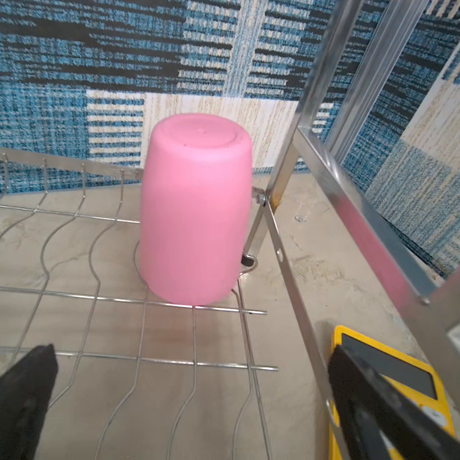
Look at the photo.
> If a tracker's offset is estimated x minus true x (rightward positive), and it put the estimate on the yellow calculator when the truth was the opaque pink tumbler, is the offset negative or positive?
positive
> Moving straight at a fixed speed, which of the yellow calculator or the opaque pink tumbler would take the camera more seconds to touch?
the yellow calculator
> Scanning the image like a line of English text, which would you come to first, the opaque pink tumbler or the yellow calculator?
the opaque pink tumbler
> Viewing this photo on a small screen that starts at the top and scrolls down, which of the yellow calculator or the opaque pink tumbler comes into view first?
the opaque pink tumbler
